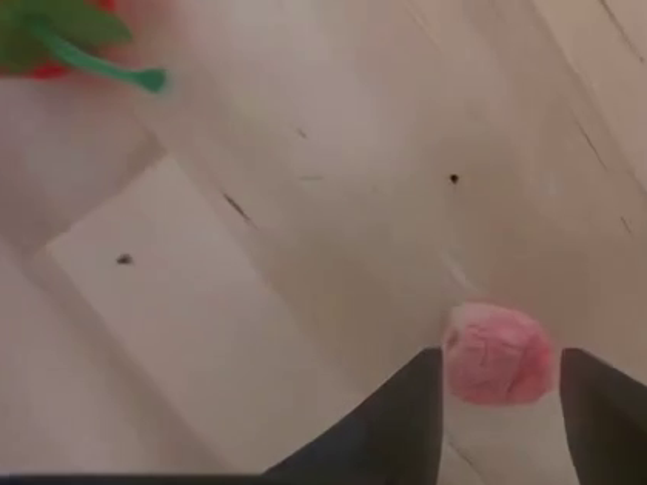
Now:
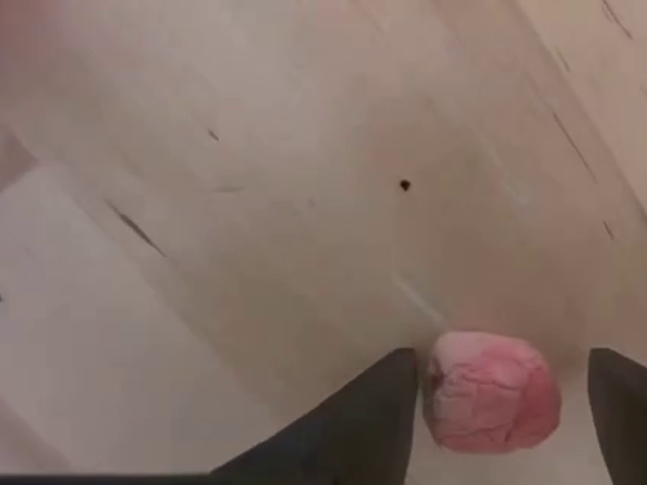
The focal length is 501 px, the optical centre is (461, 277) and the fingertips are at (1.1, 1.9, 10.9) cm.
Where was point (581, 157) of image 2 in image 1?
[601, 162]
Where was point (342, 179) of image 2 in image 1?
[403, 173]
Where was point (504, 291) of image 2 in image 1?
[531, 271]
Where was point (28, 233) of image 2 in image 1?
[156, 210]
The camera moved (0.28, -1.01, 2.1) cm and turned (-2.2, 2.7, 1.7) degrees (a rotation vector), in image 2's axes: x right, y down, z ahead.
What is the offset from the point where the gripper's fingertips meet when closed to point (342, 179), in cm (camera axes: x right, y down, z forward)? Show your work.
Match in image 1: (403, 173)
Lens distortion: small
With the camera's turn undone = (403, 173) rotated by (2.2, -2.7, -1.7) degrees = (375, 154)
Disparity in x = 375 − 342 = 33 px
Pixels from centre = 375 − 461 = -86 px
Depth = (focal length × move right − pixels from centre × move ahead) ÷ disparity = (501 × 0.28 − (-86) × 2.1) ÷ 33 = (140.28 − (-180.6)) ÷ 33 = 320.88 ÷ 33 = 9.7 cm
Right of the camera = (x − centre x) × depth ÷ focal length = (342 − 461) × 9.7 ÷ 501 = -2.3 cm
Down from the camera = (y − centre y) × depth ÷ focal length = (179 − 277) × 9.7 ÷ 501 = -1.9 cm
From the fingertips = (right, down, depth) − fingertips = (-2.3, -1.9, 9.7) − (1.1, 1.9, 10.9) = (-3.4, -3.8, -1.2) cm
Between the fingers? no
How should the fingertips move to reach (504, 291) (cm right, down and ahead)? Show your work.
Match in image 1: (531, 271)
Lens distortion: small
With the camera's turn undone = (531, 271) rotated by (2.2, -2.7, -1.7) degrees = (507, 250)
Disparity in y = 250 − 291 = -41 px
Pixels from centre = 250 − 277 = -27 px
Depth = (focal length × move down − pixels from centre × move ahead) ÷ disparity = (501 × (-1.01) − (-27) × 2.1) ÷ (-41) = (-506.01 − (-56.7)) ÷ (-41) = -449.31 ÷ (-41) = 11.0 cm
Right of the camera = (x − centre x) × depth ÷ focal length = (504 − 461) × 11.0 ÷ 501 = 0.9 cm
Down from the camera = (y − centre y) × depth ÷ focal length = (291 − 277) × 11.0 ÷ 501 = 0.3 cm
From the fingertips = (right, down, depth) − fingertips = (0.9, 0.3, 11.0) − (1.1, 1.9, 10.9) = (-0.2, -1.6, 0.1) cm
Between the fingers? maybe
